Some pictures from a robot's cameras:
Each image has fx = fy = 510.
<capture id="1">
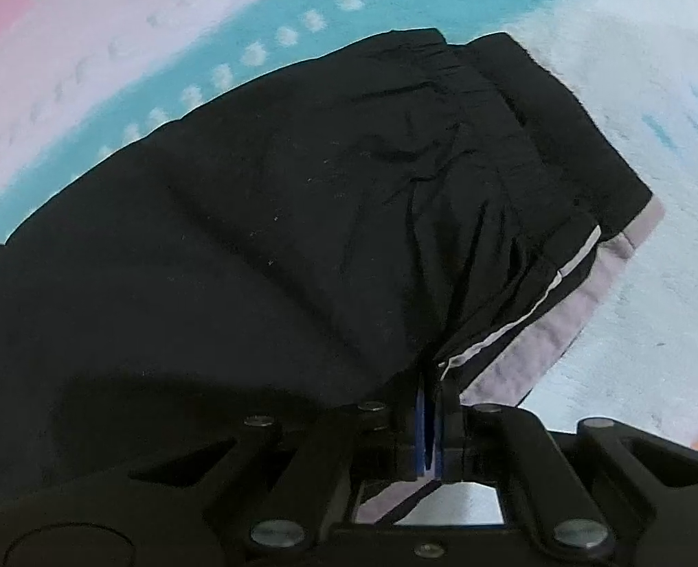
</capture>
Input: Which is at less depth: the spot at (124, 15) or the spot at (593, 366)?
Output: spot at (593, 366)
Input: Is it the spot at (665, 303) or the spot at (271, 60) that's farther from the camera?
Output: spot at (271, 60)
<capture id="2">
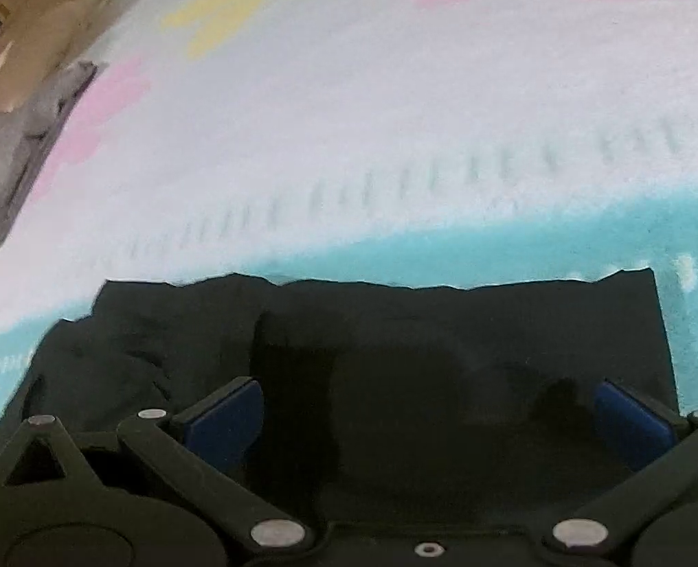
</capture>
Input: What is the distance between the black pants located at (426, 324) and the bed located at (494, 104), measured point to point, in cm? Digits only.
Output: 15.6
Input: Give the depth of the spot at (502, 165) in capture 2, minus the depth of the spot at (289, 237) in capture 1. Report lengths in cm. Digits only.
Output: 10.1
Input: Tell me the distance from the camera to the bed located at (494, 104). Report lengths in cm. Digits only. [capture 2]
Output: 28.3
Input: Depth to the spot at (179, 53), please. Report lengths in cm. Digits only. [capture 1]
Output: 22.5
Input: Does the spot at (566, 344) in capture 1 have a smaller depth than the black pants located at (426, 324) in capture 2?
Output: yep
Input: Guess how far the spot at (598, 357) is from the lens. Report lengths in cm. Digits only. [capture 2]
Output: 16.6
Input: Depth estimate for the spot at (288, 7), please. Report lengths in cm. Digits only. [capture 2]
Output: 48.1
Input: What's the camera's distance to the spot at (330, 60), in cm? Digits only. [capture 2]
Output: 38.6
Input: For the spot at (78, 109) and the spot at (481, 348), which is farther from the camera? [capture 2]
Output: spot at (78, 109)
